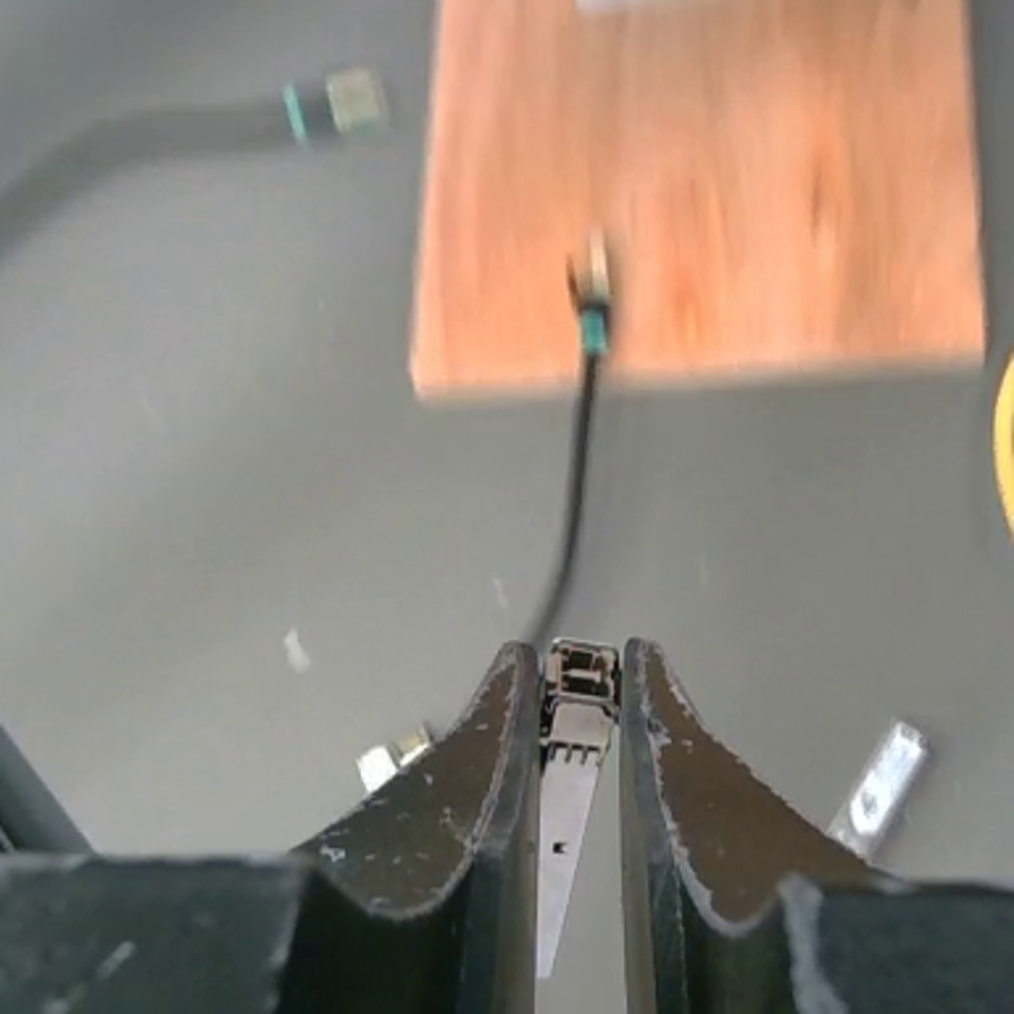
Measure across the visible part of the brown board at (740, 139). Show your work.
Real span ≈ 22.3 cm
Edges: (430, 139), (973, 139)
Span in pixels = 973 - 430 = 543 px
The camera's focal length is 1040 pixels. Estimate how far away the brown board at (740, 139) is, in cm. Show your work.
Depth = focal length × real span / span in pixels = 1040 × 22.3 / 543 = 42.7 cm
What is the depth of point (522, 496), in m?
0.409
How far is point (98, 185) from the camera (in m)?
0.498
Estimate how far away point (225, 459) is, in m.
0.446
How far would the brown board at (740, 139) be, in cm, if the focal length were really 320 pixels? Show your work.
Depth = focal length × real span / span in pixels = 320 × 22.3 / 543 = 13.1 cm
